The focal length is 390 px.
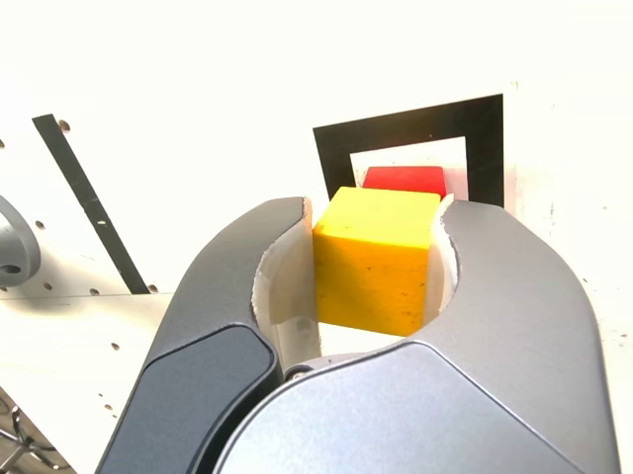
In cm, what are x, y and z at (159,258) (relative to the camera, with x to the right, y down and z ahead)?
(-11.8, 1.6, 29.6)

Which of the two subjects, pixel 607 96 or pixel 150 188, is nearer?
pixel 607 96

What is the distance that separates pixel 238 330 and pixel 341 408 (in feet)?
0.085

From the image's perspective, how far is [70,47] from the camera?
22.7 centimetres

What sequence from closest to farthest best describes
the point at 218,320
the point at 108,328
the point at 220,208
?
the point at 218,320 → the point at 220,208 → the point at 108,328

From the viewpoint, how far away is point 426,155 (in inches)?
8.23

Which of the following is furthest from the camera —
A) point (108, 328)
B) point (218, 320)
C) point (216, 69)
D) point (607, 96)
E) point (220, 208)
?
point (108, 328)

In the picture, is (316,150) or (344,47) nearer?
(344,47)

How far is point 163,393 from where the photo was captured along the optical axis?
0.209ft

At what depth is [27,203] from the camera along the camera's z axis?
0.987ft

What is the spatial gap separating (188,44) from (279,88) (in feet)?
0.182

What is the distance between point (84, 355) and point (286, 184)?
309 millimetres

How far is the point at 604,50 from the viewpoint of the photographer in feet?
0.552

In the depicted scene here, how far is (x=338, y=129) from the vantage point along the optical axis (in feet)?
0.701

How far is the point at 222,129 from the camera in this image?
23.0 cm

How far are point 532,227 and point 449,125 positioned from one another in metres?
0.076

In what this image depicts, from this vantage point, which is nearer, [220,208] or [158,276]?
[220,208]

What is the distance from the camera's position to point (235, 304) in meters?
0.078

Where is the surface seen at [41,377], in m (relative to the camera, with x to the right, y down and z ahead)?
(-0.314, 0.162, 0.440)

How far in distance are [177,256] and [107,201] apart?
6.3cm

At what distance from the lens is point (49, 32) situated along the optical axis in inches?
8.86

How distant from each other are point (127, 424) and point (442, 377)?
0.049 m

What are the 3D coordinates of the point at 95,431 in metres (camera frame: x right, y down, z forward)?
(-0.271, 0.241, 0.475)
